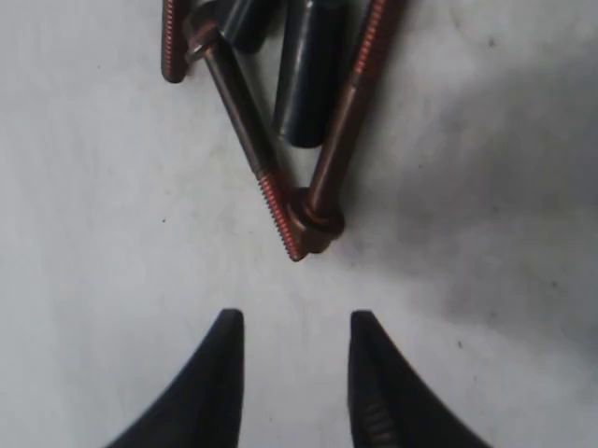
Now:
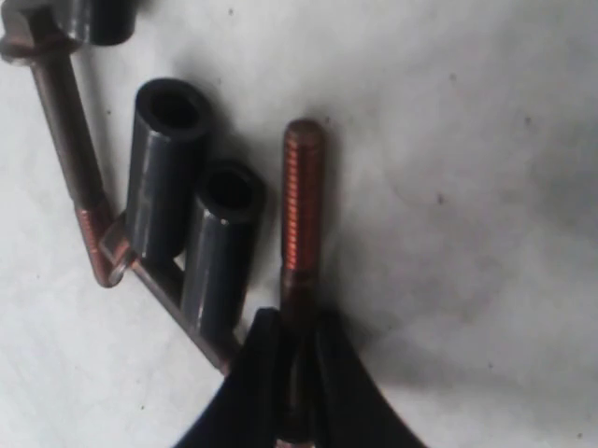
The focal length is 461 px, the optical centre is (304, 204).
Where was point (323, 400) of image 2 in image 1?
on the gripper
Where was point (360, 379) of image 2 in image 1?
on the gripper
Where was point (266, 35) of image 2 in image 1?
out of view
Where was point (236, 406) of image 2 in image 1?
on the gripper
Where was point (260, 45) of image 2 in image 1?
out of view
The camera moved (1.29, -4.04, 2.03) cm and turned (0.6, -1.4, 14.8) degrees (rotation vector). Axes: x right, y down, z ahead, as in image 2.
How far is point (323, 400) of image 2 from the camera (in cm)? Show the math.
In image 1: it moves with the camera, so can't triangulate
Depth by eye ≈ 9.3 cm
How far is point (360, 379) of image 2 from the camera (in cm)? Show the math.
In image 1: it moves with the camera, so can't triangulate
Depth by eye ≈ 9.0 cm
